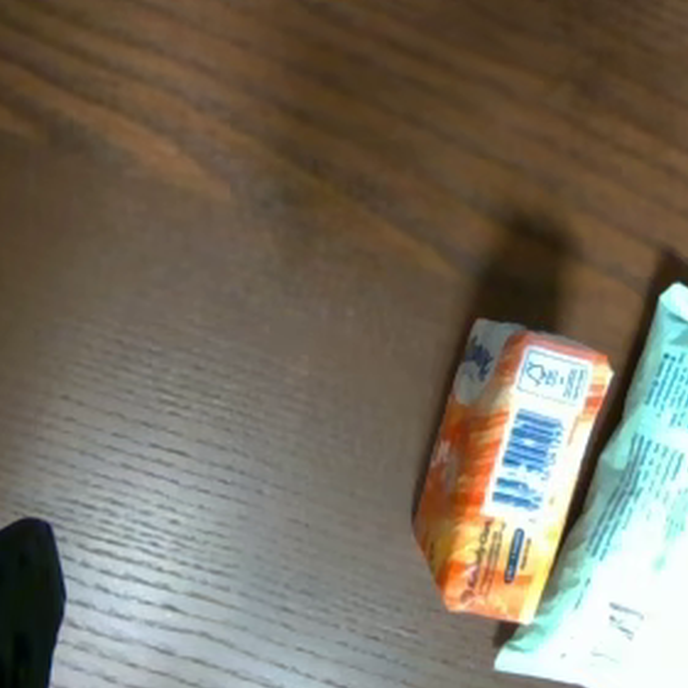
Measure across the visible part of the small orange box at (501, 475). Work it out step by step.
True size: about 7.4 cm
Edge pixels: (460, 610), (545, 336)
Apparent size = sqrt((545 - 460)^2 + (610 - 336)^2) = 287 px
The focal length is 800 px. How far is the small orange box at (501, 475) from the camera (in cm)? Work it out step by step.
Depth = focal length * true size / apparent size = 800 * 7.4 / 287 = 20.6 cm
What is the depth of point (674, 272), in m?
0.261
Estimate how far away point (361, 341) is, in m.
0.251
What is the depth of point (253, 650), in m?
0.251
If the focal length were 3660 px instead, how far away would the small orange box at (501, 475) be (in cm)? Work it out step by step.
Depth = focal length * true size / apparent size = 3660 * 7.4 / 287 = 94.4 cm
